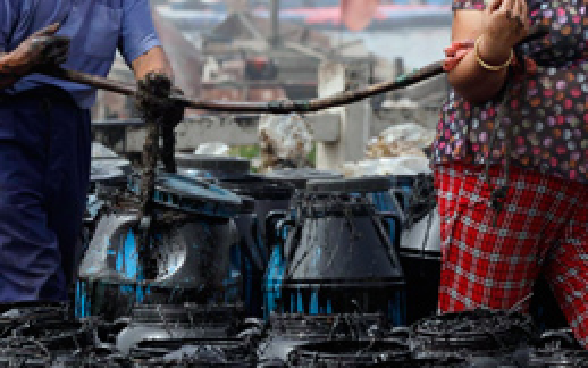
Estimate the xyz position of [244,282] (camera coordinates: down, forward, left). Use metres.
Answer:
(0.29, 4.97, 0.15)

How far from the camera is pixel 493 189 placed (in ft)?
14.3

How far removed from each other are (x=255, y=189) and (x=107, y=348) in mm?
2344

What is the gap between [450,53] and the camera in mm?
4199

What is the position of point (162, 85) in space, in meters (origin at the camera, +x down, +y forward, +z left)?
(-0.26, 4.53, 0.35)

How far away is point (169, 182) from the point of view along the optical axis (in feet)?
15.5

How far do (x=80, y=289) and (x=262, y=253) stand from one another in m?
0.59

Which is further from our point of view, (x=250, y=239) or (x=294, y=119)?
(x=294, y=119)

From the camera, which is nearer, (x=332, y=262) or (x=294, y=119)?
(x=332, y=262)

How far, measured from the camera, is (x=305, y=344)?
3.49m

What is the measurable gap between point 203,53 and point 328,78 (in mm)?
19458

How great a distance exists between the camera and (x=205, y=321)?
368cm

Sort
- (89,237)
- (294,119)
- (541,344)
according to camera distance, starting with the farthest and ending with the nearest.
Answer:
(294,119), (89,237), (541,344)

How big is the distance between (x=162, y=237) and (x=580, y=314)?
3.87 ft

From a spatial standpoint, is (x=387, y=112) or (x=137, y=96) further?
(x=387, y=112)

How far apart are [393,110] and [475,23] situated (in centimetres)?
913

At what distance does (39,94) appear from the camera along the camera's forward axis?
15.8 feet

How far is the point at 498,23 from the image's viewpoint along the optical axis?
160 inches

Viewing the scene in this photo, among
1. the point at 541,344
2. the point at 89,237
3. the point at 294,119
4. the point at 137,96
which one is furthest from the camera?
the point at 294,119

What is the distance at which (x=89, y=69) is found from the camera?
16.2ft

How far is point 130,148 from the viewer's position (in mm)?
10754

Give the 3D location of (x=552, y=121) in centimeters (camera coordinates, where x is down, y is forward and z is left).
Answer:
(-16, 433, -66)

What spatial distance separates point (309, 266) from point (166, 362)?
5.32 ft
